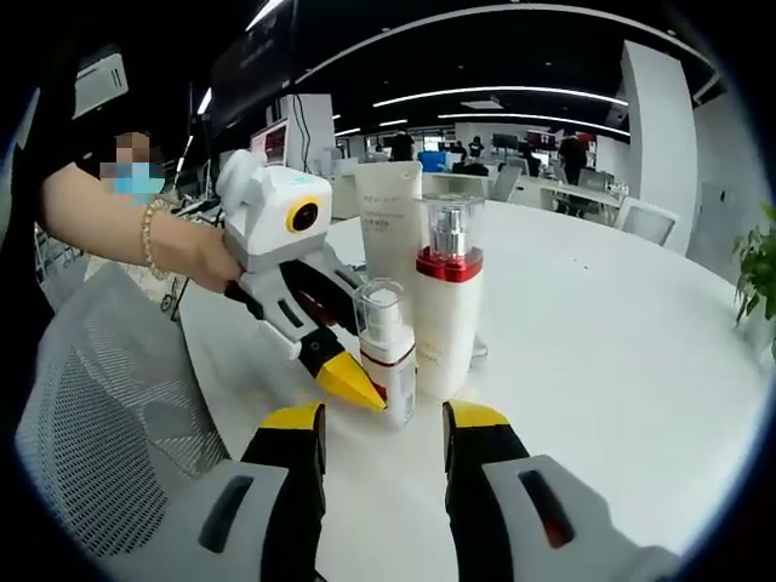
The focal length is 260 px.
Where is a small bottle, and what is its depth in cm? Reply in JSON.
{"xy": [388, 346], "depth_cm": 14.2}
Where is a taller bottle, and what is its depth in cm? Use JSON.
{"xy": [450, 297], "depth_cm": 15.3}
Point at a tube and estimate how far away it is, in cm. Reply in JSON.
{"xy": [389, 217], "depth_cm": 17.7}
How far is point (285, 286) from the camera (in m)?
0.178
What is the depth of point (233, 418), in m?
0.196
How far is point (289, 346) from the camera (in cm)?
15.4
